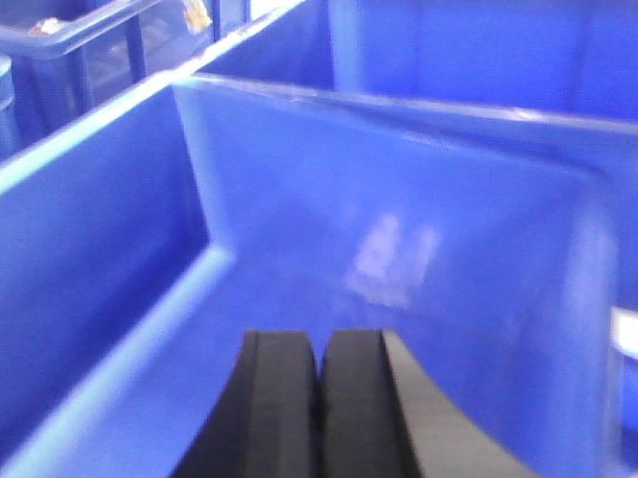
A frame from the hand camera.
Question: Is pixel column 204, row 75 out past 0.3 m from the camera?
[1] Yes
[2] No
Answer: 1

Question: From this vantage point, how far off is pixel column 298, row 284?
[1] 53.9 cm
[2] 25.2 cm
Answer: 1

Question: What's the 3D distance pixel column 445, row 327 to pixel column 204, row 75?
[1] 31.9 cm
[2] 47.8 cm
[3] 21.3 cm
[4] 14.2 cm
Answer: 1

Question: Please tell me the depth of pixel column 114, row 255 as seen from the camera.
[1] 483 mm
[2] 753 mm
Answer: 1

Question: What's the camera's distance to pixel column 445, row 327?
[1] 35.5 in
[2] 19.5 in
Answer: 2

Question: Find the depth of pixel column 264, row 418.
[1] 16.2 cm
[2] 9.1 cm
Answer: 2

